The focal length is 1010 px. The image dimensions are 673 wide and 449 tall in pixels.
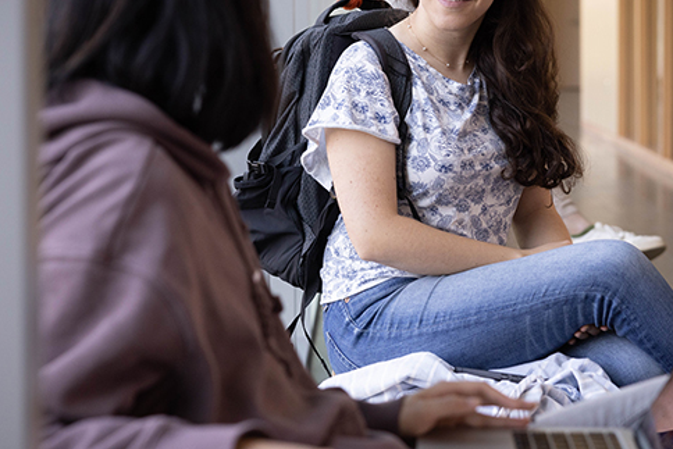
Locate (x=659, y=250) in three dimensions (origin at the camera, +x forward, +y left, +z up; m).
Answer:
(3.75, -1.21, -0.10)

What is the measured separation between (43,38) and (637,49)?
1076cm

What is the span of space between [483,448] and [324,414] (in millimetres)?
211

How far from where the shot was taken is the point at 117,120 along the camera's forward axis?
93cm

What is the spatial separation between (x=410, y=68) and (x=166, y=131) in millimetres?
1299

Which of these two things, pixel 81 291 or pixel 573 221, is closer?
pixel 81 291

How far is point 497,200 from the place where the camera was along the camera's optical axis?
7.31ft

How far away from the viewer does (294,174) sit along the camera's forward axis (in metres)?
2.27

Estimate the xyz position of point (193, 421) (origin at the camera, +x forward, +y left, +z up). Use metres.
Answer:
(0.96, 0.13, -0.19)

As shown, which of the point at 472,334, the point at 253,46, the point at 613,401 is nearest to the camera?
the point at 253,46

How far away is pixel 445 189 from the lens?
2.13 m

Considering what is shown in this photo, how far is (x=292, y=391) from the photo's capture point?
3.62ft

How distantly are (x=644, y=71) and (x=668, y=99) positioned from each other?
124 centimetres

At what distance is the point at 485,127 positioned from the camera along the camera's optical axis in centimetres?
220

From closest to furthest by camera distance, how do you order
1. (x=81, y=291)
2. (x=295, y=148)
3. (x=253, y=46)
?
1. (x=81, y=291)
2. (x=253, y=46)
3. (x=295, y=148)

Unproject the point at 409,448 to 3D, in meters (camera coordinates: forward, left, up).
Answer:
(1.23, -0.09, -0.27)

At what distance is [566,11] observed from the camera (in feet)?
64.0

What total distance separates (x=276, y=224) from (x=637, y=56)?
955 centimetres

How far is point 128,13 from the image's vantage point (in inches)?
37.3

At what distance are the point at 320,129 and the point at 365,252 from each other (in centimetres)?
27

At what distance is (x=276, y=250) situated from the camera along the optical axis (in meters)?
2.27

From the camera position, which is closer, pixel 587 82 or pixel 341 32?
pixel 341 32

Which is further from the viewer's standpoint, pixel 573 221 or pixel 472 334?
pixel 573 221
